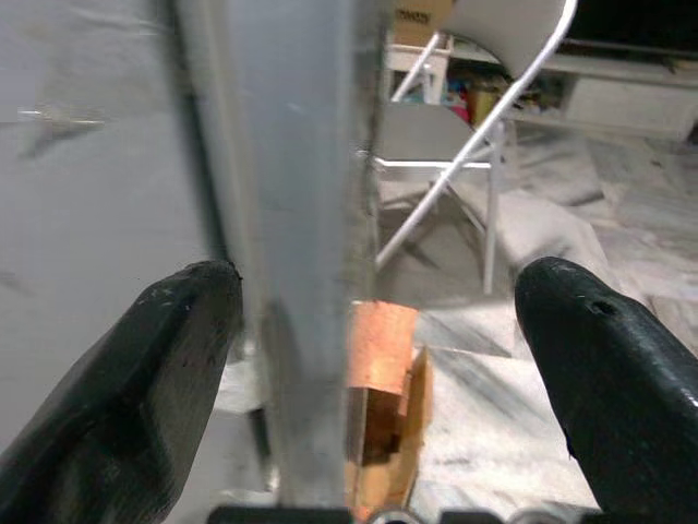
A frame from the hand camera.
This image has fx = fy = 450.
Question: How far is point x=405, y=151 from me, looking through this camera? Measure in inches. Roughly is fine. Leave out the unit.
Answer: 36

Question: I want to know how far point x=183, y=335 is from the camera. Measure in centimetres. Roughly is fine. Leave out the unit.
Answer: 7

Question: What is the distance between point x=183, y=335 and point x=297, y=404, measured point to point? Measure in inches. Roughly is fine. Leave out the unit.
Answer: 5

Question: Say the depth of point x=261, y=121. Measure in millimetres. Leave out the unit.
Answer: 111

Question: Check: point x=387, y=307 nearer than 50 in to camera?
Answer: yes

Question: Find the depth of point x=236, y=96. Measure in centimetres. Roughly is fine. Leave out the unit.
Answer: 11

